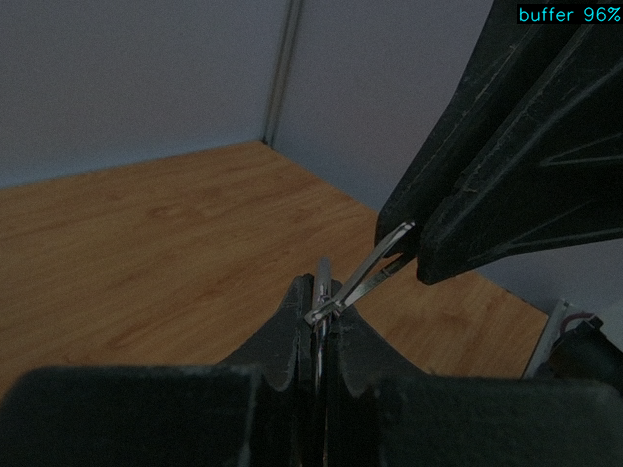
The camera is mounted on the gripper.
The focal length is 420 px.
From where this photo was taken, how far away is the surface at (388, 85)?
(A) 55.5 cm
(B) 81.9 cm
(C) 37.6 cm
(B) 81.9 cm
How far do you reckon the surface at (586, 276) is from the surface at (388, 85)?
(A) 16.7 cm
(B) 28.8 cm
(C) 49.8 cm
(C) 49.8 cm
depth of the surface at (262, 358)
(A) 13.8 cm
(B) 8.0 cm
(B) 8.0 cm
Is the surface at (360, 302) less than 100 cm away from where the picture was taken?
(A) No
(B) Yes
(B) Yes
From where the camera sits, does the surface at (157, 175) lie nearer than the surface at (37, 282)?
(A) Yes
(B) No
(B) No
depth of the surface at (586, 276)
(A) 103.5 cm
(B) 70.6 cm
(B) 70.6 cm
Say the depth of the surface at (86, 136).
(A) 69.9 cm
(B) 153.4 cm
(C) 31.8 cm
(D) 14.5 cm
(A) 69.9 cm
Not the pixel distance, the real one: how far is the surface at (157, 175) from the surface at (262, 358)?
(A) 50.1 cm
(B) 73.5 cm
(B) 73.5 cm
